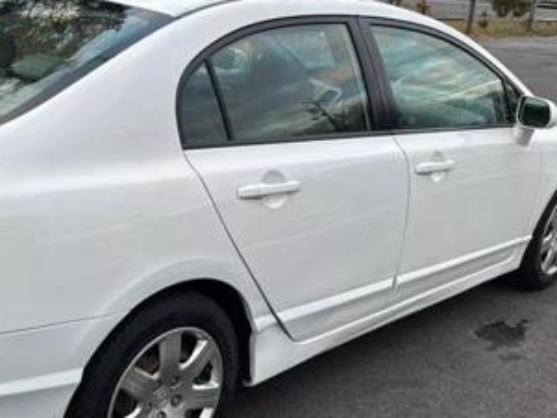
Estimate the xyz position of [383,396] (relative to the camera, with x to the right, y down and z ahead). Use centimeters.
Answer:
(42, 76, 347)

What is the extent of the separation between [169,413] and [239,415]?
0.61 meters

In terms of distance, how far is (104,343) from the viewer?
2333mm

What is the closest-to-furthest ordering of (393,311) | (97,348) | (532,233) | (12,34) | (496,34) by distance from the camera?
1. (97,348)
2. (12,34)
3. (393,311)
4. (532,233)
5. (496,34)

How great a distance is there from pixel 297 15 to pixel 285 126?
1.45 ft

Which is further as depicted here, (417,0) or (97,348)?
(417,0)

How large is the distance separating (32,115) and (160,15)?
0.67 m

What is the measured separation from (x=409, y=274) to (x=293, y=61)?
105cm

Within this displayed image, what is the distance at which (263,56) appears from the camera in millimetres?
2927

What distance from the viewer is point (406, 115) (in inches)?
135

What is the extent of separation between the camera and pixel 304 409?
329 cm

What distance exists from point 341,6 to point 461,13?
27.9 meters

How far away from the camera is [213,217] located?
2.53 metres

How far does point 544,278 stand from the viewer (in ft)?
15.7

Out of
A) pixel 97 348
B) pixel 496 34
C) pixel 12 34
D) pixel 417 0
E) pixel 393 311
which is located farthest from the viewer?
pixel 417 0

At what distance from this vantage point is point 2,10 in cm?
297

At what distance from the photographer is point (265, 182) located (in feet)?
8.88

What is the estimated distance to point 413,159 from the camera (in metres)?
3.36

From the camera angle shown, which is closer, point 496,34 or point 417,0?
point 496,34

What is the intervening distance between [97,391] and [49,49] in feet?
3.54

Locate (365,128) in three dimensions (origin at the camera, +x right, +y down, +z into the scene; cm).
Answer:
(32, -30, 322)

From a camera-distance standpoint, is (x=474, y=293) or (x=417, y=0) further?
(x=417, y=0)

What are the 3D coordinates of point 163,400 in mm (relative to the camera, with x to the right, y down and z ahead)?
(-357, 596, 2605)
